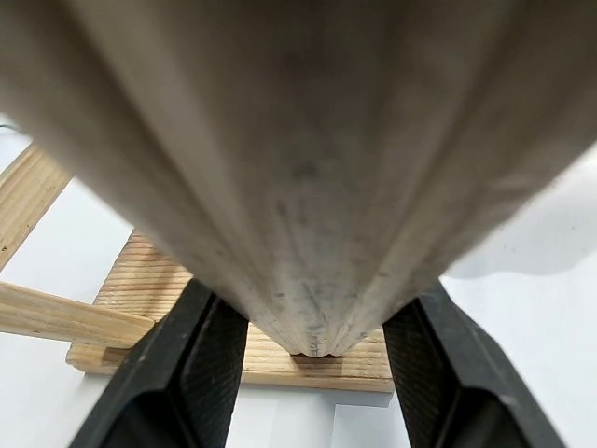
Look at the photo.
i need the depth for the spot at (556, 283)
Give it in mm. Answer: Maybe 194 millimeters.
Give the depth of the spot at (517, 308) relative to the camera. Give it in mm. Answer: Estimated at 187 millimeters.
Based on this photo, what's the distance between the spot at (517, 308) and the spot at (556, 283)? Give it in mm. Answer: roughly 36 millimeters
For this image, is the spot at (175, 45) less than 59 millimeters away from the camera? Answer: Yes.
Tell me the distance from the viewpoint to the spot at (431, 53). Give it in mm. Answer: Estimated at 28 millimeters.
